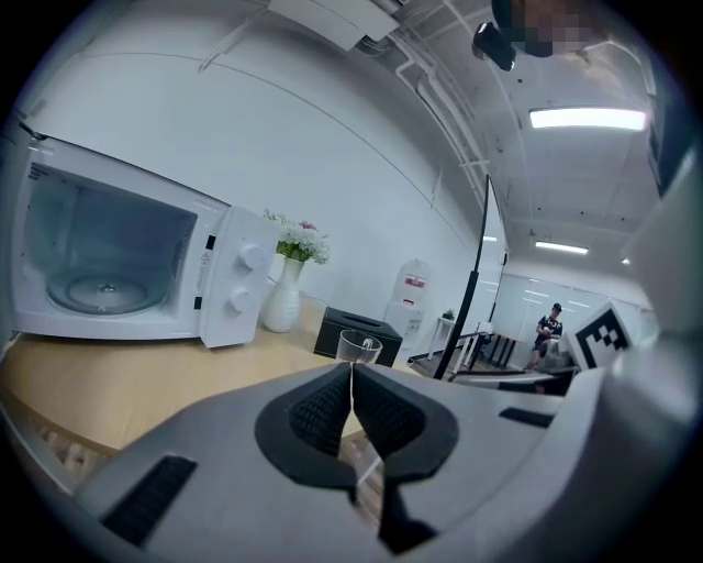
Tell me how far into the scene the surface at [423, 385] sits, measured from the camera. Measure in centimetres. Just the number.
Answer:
6.9
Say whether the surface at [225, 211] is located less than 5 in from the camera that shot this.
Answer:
no
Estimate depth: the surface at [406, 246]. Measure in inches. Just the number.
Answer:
69.2
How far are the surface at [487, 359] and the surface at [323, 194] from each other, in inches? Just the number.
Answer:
187.1
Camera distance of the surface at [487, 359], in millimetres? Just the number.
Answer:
3097
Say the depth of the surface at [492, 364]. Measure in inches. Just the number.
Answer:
111.2
